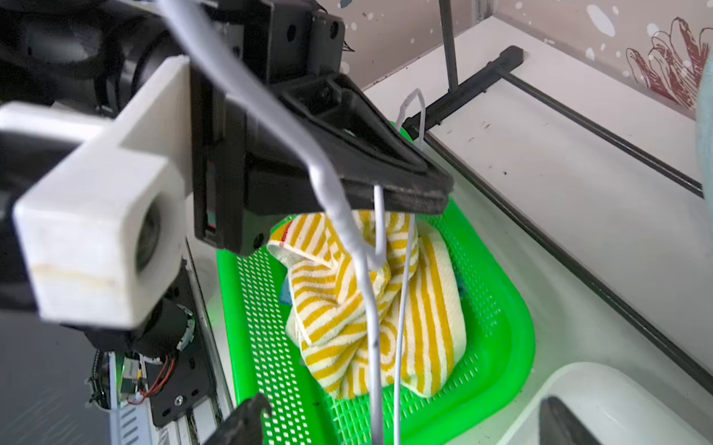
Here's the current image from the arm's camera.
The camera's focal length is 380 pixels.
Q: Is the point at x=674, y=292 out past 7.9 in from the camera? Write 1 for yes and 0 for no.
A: 1
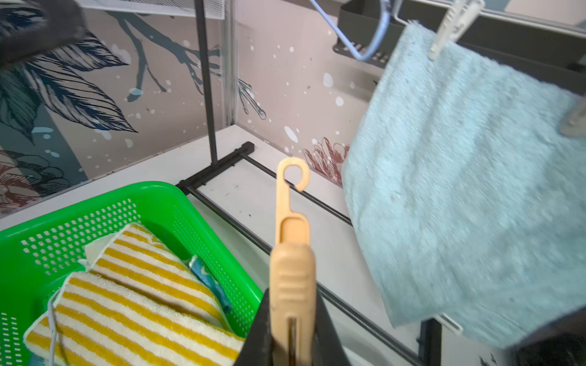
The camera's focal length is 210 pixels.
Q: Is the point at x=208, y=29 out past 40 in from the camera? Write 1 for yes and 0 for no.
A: 0
